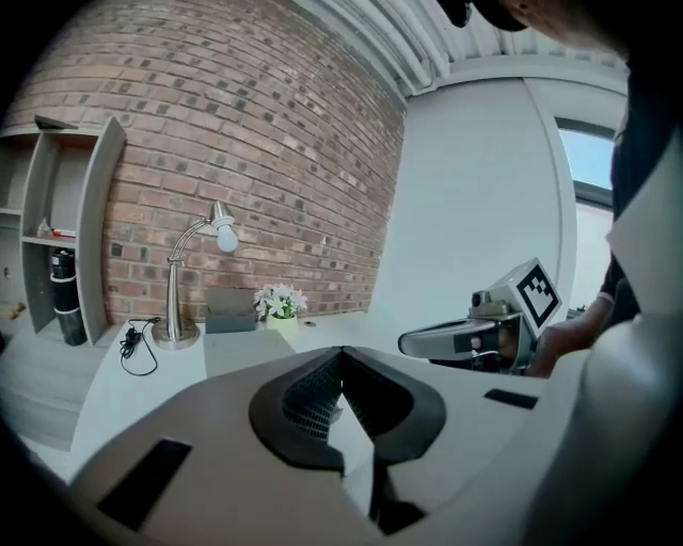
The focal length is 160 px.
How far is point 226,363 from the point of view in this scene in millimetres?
305

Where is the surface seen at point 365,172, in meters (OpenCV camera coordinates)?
(0.157, -0.591, 0.870)

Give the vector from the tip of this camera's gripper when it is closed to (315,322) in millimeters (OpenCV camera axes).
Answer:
(-127, 206, 666)

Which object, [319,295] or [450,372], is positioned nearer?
[450,372]

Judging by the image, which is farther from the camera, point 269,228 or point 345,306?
point 345,306

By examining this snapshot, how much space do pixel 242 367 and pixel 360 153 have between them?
1.097 metres

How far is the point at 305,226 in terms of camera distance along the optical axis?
69.7 cm

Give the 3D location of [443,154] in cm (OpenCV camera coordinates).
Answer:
(73.1, -82.0, 86.6)

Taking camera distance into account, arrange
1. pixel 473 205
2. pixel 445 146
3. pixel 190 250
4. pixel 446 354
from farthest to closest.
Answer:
pixel 445 146 > pixel 473 205 > pixel 190 250 > pixel 446 354

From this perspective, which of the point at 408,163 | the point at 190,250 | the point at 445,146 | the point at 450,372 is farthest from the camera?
the point at 408,163

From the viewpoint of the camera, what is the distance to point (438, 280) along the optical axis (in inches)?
34.57

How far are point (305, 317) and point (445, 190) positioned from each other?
1150 mm

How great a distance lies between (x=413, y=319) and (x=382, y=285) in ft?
1.052

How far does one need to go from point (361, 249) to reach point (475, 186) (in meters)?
0.820

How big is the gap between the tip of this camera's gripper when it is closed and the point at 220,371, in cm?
35.8

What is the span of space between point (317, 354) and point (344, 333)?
685 millimetres

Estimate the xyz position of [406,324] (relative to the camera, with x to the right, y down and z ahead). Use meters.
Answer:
(0.439, 0.356, 0.984)

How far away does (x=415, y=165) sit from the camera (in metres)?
1.014

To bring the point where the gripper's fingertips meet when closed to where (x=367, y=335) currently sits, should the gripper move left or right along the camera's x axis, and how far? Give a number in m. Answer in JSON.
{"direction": "right", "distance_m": 0.134}

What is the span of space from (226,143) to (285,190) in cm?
28.3

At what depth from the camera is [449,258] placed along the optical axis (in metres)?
0.839

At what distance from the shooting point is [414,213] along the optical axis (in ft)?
3.329

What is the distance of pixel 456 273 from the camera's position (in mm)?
807

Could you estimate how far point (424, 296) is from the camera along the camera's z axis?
3.041 ft

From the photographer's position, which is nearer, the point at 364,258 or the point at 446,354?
the point at 446,354

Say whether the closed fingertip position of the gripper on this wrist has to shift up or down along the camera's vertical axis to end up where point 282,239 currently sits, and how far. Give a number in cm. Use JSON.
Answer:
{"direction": "up", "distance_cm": 18.3}

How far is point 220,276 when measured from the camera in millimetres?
503
